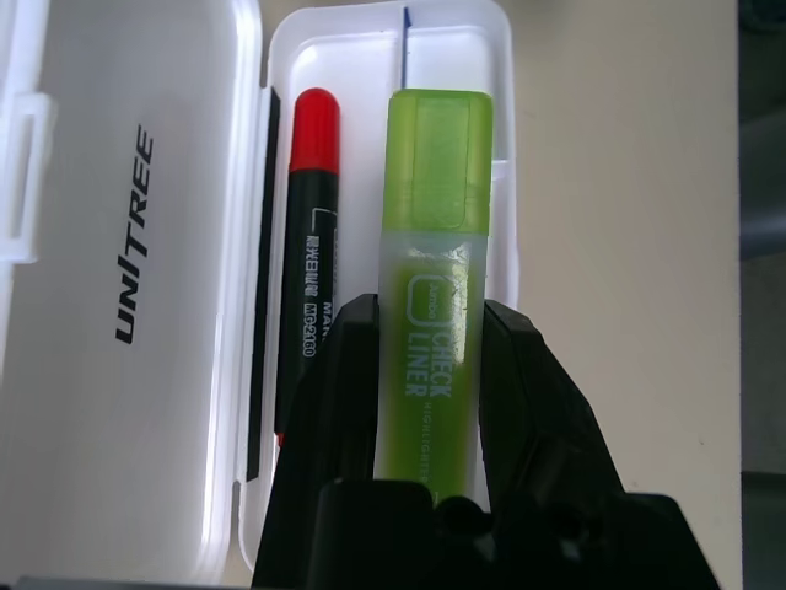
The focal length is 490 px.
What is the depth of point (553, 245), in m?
0.161
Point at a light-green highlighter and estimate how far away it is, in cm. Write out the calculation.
Pixel: (440, 129)
Endpoints: (379, 292), (482, 298)
Apparent size = √((482 - 379)² + (298 - 292)²) = 103 px
Actual size ≈ 2.3 cm
Distance = focal length × actual size / apparent size = 490 × 2.3 / 103 = 10.9 cm
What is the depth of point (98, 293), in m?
0.104
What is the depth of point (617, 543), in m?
0.057
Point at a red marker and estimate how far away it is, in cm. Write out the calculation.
Pixel: (312, 197)
Endpoints: (284, 265), (335, 268)
Apparent size = √((335 - 284)² + (268 - 265)²) = 51 px
Actual size ≈ 1.6 cm
Distance = focal length × actual size / apparent size = 490 × 1.6 / 51 = 15.4 cm
